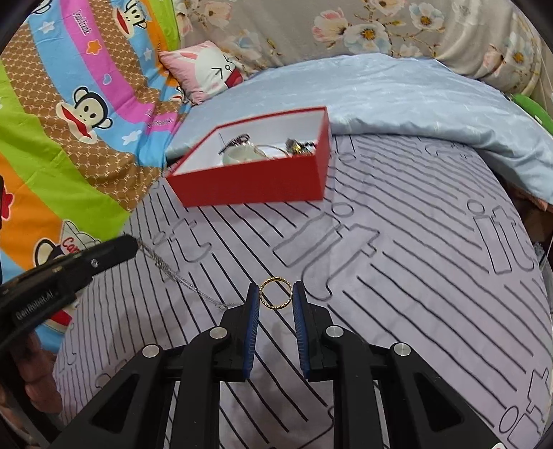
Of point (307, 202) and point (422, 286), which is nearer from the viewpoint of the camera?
point (422, 286)

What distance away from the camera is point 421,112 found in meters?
0.330

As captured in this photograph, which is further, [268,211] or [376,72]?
[376,72]

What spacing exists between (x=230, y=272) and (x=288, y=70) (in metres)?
1.001

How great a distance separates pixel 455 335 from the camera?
0.119 metres

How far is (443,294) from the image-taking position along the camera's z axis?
146mm

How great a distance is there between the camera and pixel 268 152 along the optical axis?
39.9 cm

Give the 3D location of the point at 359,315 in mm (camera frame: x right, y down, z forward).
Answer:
(68, 74, 164)

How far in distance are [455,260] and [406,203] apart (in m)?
0.091

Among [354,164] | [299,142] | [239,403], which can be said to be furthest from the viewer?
[299,142]

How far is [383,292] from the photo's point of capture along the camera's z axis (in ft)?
0.557

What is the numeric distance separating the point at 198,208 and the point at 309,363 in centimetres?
31.0

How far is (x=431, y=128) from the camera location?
0.974ft

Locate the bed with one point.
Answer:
[401, 267]

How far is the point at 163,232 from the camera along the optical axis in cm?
31.7

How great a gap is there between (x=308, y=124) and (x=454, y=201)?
276 millimetres

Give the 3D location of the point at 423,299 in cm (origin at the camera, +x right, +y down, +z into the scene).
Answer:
(12.5, 6.2, 15.1)

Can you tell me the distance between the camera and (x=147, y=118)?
0.570 metres
